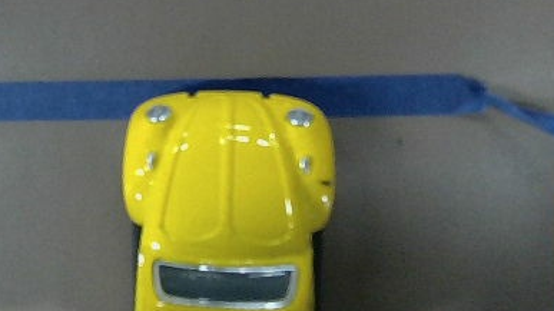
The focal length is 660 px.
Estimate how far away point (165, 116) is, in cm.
15.0
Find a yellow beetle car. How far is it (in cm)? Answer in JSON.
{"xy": [228, 171], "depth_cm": 14.3}
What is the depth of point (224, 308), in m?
0.136
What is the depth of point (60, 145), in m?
0.175
